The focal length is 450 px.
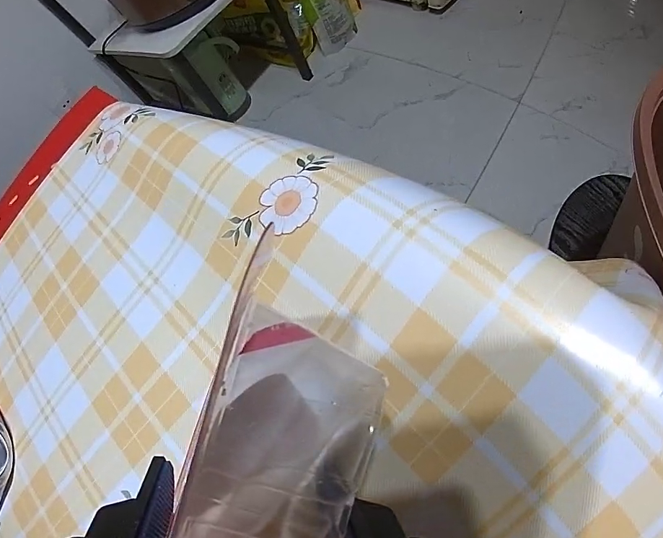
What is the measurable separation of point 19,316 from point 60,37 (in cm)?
107.1

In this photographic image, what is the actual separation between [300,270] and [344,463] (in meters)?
0.110

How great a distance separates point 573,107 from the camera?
1.038m

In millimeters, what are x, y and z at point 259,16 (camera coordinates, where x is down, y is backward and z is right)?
(-749, -1141, -166)

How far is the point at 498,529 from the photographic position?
135 millimetres

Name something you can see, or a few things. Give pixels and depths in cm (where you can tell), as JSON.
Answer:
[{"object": "clear plastic blister pack", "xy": [273, 508]}, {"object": "table", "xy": [460, 321], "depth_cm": 15.7}]

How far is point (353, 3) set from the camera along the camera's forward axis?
1.317 metres

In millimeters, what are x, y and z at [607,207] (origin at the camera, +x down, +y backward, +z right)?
(-86, -443, 324)

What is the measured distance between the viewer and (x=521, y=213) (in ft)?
3.159

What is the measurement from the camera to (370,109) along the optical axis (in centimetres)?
118.1

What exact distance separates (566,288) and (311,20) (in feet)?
4.245

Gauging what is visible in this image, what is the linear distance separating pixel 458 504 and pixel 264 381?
101mm

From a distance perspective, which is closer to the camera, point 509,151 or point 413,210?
point 413,210

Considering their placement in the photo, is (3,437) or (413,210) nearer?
(413,210)

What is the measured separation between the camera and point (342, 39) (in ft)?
4.247

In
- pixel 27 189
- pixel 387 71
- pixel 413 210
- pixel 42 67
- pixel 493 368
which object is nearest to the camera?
pixel 493 368

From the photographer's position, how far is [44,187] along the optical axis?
0.982 feet

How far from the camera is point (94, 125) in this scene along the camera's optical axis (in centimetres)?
30.7
